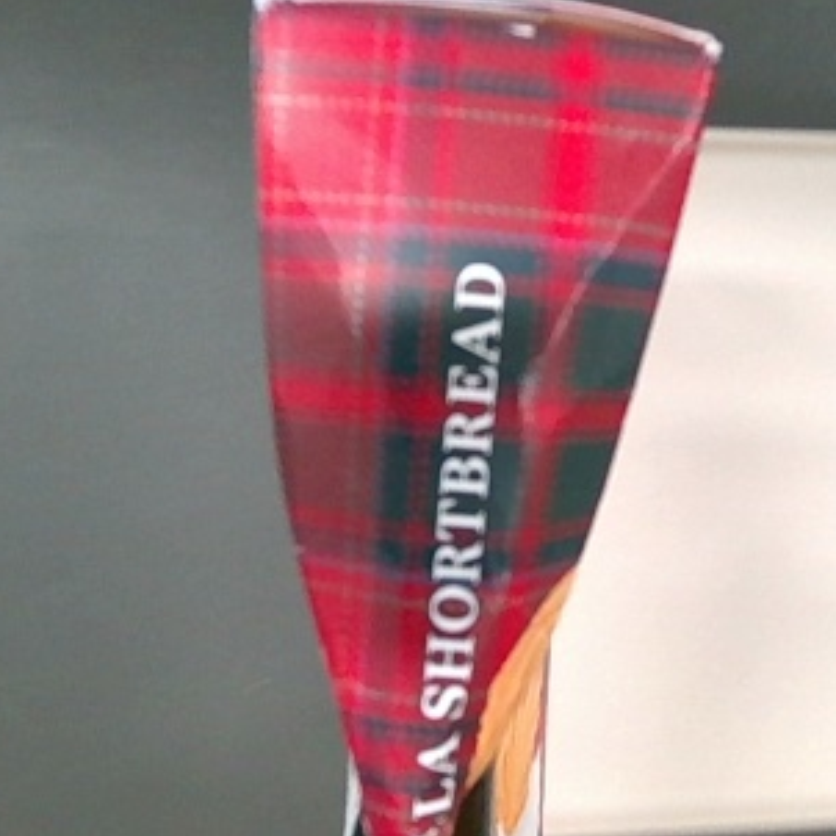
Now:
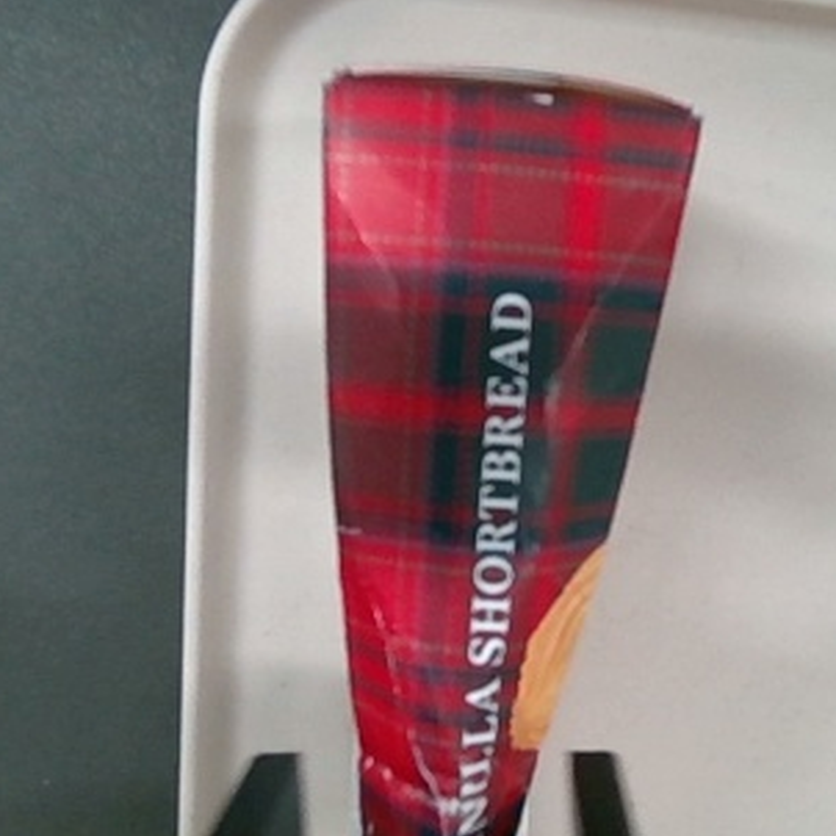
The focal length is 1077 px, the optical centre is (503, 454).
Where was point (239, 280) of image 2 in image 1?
hidden
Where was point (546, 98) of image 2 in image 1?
moved
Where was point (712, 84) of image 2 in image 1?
hidden
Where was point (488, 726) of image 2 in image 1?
moved
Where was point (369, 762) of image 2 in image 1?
moved
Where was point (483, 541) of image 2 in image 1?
moved
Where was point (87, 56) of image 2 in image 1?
hidden
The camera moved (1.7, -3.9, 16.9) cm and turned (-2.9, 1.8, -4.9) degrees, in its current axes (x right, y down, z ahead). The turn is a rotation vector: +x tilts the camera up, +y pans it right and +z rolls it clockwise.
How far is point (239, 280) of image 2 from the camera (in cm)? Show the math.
Same point in image 1: hidden, so can't triangulate
Depth by eye ≈ 21.4 cm
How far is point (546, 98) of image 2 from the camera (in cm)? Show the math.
Same point in image 1: it moved, so can't triangulate
Depth by eye ≈ 10.4 cm
